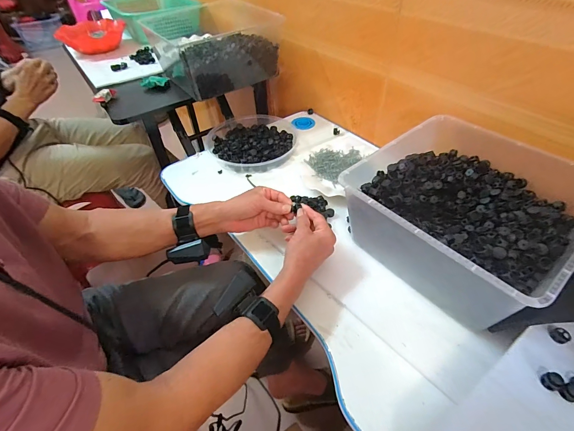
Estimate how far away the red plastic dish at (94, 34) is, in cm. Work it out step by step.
Edges: (54, 36), (125, 28)
Actual span ~ 24.6 cm
Span in pixels = sqrt((125 - 54)**2 + (36 - 28)**2) = 71 px
Focal length ~ 310 px
Depth = focal length * actual span / span in pixels = 310 * 24.6 / 71 = 107.4 cm
